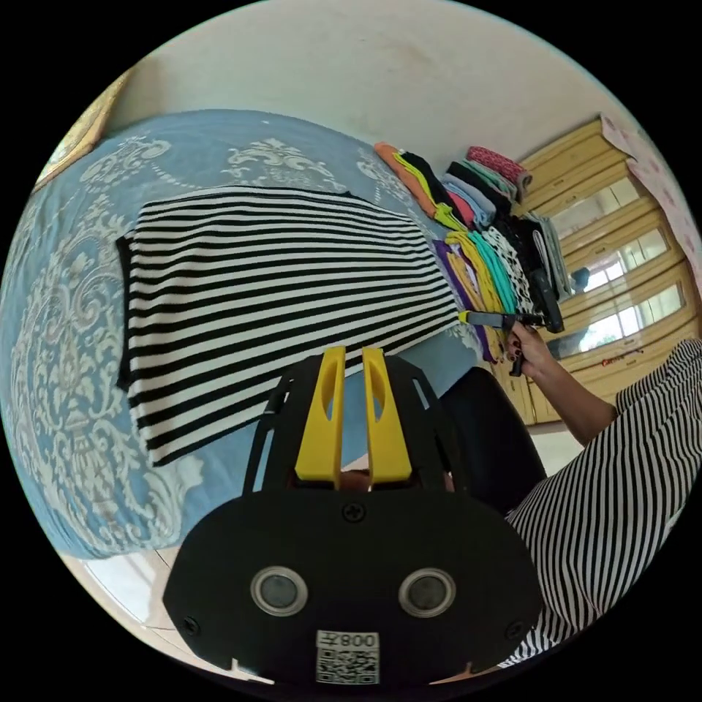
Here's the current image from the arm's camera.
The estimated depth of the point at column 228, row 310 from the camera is 23.9 cm.
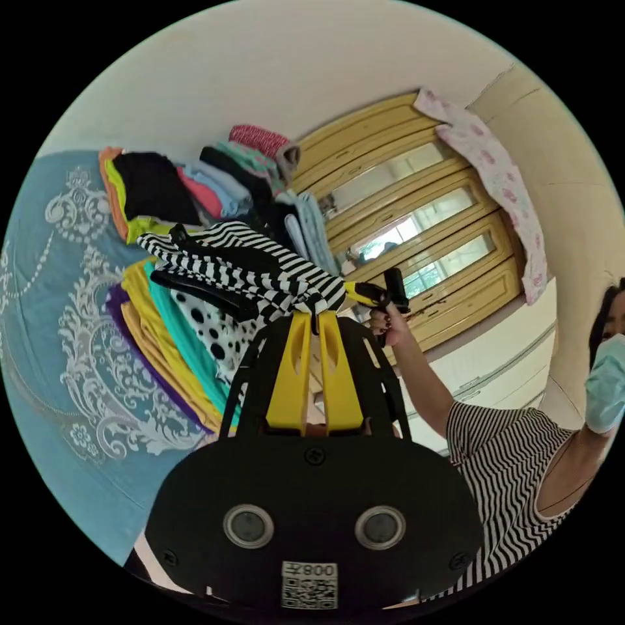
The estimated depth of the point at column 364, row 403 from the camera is 6.7 cm.
